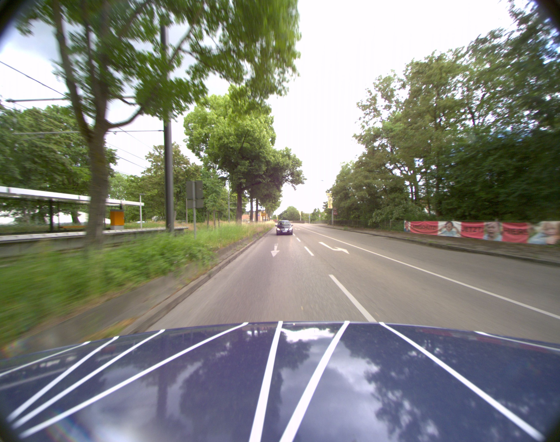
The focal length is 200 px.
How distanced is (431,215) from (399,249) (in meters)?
12.5

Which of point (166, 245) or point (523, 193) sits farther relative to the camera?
point (523, 193)

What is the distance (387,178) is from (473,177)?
11.2 metres

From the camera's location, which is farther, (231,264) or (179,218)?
(179,218)

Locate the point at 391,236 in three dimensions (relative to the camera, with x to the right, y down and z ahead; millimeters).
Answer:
(9060, 1071, 16157)

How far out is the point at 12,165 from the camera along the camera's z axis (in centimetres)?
1629

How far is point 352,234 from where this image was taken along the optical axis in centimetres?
2091

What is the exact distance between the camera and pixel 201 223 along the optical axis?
39.3 meters

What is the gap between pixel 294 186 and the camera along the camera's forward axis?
75.8ft

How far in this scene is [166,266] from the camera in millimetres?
4856

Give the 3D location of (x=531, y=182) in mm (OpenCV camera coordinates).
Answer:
(12184, -1981, 9571)

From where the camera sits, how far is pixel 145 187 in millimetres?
29696

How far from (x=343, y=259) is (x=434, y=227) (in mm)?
10858

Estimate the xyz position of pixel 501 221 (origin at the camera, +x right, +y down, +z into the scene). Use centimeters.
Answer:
(1294, -8, 1156)

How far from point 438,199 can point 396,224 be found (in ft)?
20.9

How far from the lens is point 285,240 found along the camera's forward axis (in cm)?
1666

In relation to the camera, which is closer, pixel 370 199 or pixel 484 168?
pixel 484 168

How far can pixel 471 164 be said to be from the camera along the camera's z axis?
11.5m

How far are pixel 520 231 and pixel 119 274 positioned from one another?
597 inches

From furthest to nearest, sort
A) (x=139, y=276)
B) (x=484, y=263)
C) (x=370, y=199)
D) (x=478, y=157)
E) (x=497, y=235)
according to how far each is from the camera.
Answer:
(x=370, y=199) → (x=478, y=157) → (x=497, y=235) → (x=484, y=263) → (x=139, y=276)

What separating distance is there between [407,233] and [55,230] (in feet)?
94.5

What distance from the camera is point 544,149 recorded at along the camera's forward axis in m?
9.28

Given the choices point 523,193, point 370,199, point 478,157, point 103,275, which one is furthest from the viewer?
point 370,199
